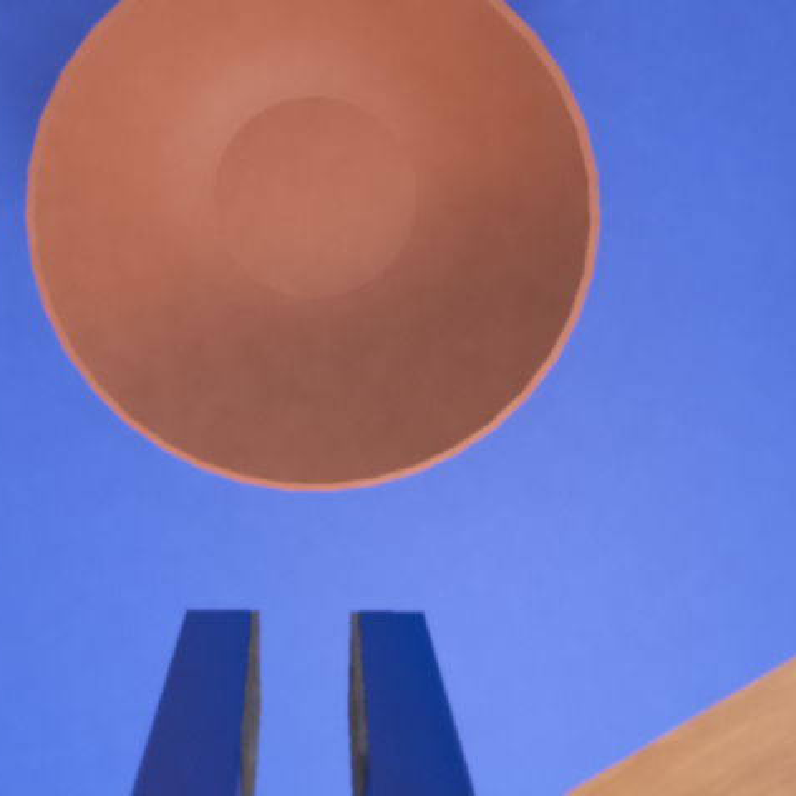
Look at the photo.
the bowl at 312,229 camera depth: 15.3 in
the point at 325,120 offset from gripper (L/R): 0.3 in right
the point at 226,246 forward offset from fingertips along the tool axis: 11.0 in
